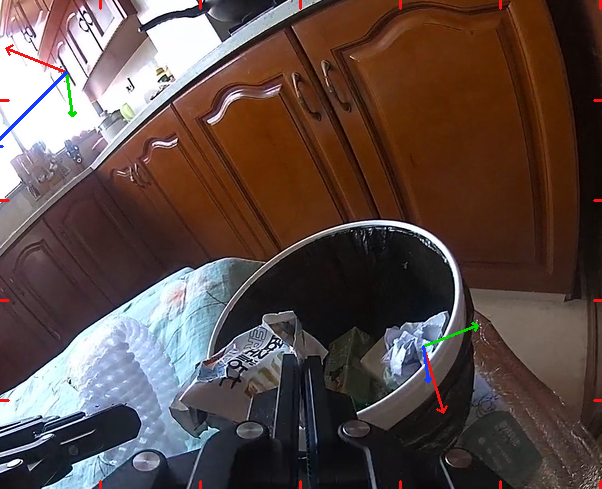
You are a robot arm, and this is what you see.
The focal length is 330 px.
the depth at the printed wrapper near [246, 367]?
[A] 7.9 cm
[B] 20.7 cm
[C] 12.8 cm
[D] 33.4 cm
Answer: C
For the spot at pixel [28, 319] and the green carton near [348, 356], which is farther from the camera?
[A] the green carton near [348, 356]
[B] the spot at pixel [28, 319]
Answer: B
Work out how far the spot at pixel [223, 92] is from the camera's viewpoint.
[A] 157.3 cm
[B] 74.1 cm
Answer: B
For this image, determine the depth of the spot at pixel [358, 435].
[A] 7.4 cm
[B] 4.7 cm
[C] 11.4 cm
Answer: A
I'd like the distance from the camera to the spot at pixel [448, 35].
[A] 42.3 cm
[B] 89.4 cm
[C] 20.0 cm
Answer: A
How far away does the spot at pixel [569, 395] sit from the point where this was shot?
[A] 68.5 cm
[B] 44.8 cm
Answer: B
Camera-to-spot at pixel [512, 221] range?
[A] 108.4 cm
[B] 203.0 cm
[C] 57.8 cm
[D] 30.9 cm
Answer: C
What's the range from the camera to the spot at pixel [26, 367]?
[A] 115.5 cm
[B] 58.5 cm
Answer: A
